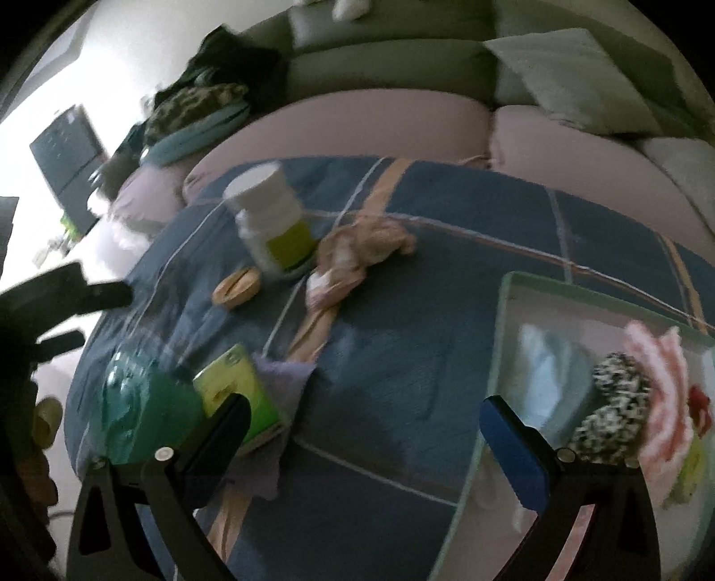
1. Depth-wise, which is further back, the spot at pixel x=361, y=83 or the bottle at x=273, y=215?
The spot at pixel x=361, y=83
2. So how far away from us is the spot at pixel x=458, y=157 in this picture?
14.6 inches
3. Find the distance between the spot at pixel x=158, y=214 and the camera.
29.5 inches
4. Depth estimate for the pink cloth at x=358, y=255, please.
8.3 inches
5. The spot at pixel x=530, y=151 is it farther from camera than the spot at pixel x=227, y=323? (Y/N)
Y
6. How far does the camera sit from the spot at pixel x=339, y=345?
8.0 inches
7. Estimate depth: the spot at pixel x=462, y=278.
8.4 inches
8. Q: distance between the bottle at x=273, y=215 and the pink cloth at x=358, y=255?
3.0 inches
